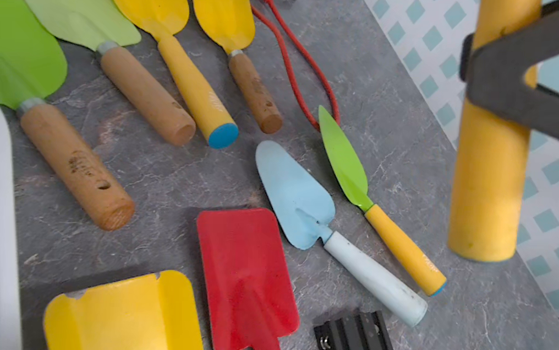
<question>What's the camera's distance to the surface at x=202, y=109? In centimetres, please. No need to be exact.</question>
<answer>Around 30 centimetres</answer>
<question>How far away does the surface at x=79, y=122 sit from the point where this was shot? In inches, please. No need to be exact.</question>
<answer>Around 10 inches</answer>
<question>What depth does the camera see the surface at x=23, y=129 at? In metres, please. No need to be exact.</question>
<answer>Around 0.24 metres</answer>
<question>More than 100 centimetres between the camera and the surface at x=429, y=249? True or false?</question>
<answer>False</answer>
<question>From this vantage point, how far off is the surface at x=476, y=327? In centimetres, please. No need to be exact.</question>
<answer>Around 38 centimetres</answer>
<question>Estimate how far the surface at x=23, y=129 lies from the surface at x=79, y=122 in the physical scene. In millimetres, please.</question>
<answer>Around 33 millimetres</answer>
